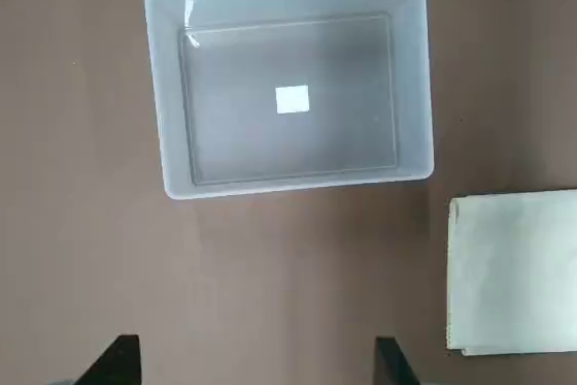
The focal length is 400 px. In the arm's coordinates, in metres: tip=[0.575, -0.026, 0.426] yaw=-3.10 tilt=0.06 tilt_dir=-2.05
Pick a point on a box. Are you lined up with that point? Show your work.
Box: pixel (168, 171)
Where the gripper would land: (272, 224)
Error right in the image ~ -0.123 m
Error up in the image ~ 0.075 m
Image right, in the arm's axes = (cos(yaw), sin(yaw)) = (cos(-3.10), sin(-3.10)) = (-0.999, -0.042)
Image up, in the arm's axes = (-sin(yaw), cos(yaw)) = (0.042, -0.999)
Move = error right * image right + error up * image up = -0.123 * (-0.999, -0.042) + 0.075 * (0.042, -0.999) = (0.126, -0.070) m
Target = tip + move = (0.575, -0.026) + (0.126, -0.070) = (0.701, -0.096) m
Length of the move = sqrt(0.126**2 + (-0.070)**2) = 0.144 m
Lined up (within 0.02 m)? 0.144 >= 0.02, so no
